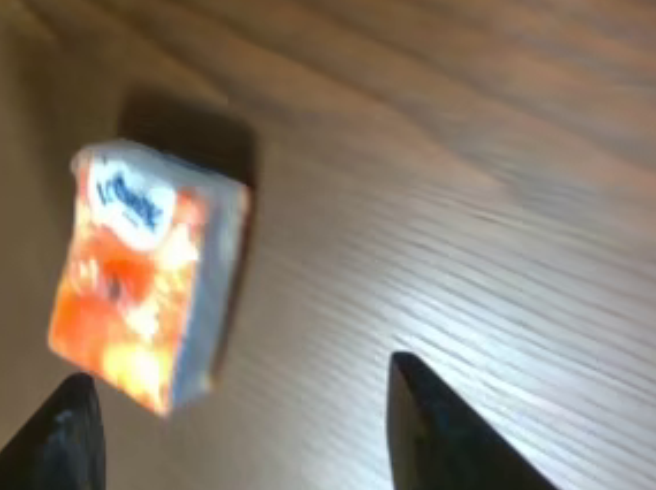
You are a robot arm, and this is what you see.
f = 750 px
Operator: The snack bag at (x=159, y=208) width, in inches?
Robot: Approximately 2.1 inches.
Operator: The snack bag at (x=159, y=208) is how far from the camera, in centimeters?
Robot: Close to 21.9 centimeters.
